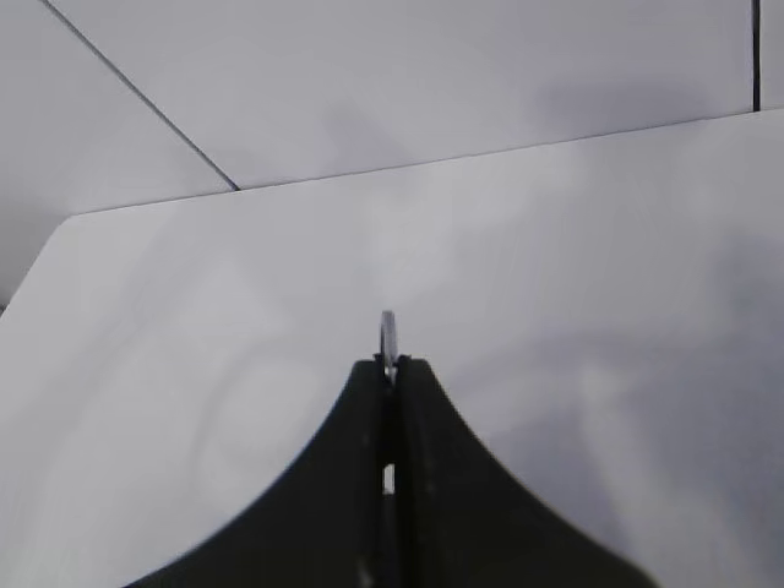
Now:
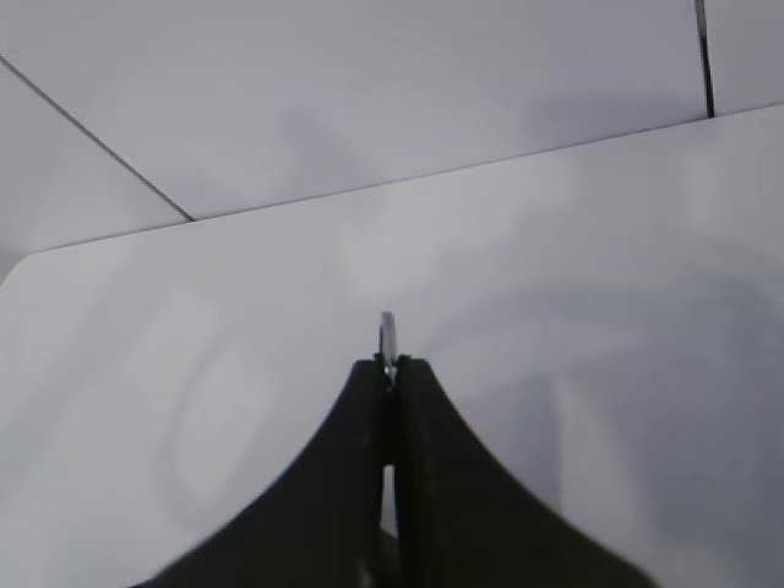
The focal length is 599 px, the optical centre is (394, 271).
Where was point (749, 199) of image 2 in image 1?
out of view
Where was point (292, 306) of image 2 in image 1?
[338, 275]
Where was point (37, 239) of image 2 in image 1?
[81, 201]
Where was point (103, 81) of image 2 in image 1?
[169, 50]
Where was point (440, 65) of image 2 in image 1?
[498, 49]
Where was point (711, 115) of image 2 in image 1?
[756, 109]
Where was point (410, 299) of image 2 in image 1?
[456, 272]
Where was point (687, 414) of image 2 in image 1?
[724, 385]
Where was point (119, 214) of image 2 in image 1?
[165, 181]
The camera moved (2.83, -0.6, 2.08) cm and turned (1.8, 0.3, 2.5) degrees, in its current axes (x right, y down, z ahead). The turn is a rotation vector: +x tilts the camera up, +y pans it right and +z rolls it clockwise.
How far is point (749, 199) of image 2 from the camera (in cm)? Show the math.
Match in image 1: out of view, so can't triangulate
Depth by eye ≈ 29.9 cm
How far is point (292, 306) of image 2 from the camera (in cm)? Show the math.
Match in image 1: (338, 275)
Lens distortion: small
With the camera's turn undone = (338, 275) rotated by (-1.8, -0.3, -2.5) degrees = (335, 296)
Shift in x = 335 - 292 = 43 px
Pixels from centre = 335 - 394 = -59 px
Depth = (focal length * move right - pixels from centre * move ahead) / shift = (599 * 2.83 - (-59) * 2.08) / 43 = (1695.17 - (-122.72)) / 43 = 1817.89 / 43 = 42.3 cm
